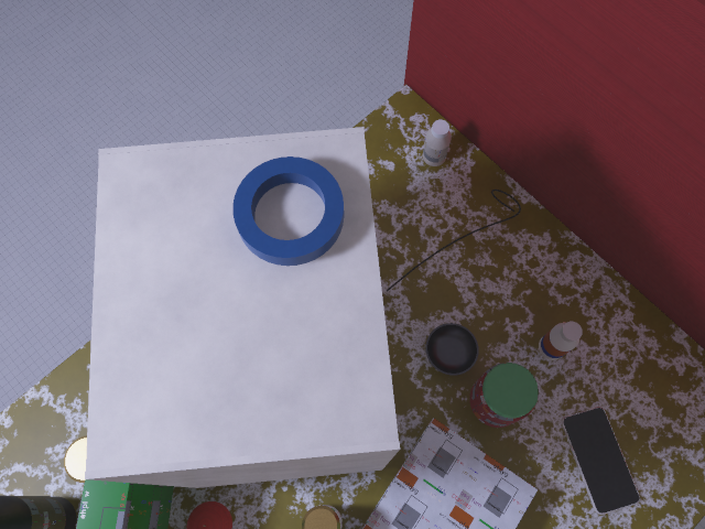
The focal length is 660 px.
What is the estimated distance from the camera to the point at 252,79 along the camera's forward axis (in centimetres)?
213.9

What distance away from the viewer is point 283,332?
0.66 metres

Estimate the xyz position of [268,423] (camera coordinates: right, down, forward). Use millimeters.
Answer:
(-80, 152, 628)

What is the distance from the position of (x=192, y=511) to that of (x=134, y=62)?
5.358ft

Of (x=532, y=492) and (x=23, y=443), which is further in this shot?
(x=23, y=443)

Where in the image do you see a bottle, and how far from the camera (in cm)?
[436,143], 116.5 cm

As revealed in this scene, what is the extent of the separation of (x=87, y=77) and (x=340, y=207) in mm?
1783

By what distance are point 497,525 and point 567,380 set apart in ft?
0.88

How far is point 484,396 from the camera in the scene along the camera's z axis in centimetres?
98.5

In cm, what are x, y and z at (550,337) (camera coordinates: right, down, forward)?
(31.5, 11.7, 105.2)

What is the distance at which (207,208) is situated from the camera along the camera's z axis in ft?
2.31

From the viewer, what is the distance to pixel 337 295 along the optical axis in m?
0.67

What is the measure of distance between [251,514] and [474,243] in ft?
1.94

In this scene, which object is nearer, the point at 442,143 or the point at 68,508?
the point at 68,508

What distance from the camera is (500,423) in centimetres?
102.0

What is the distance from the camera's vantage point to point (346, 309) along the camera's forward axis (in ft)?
2.19

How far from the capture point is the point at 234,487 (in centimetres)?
104.6

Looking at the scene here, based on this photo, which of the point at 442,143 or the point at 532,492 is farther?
the point at 442,143
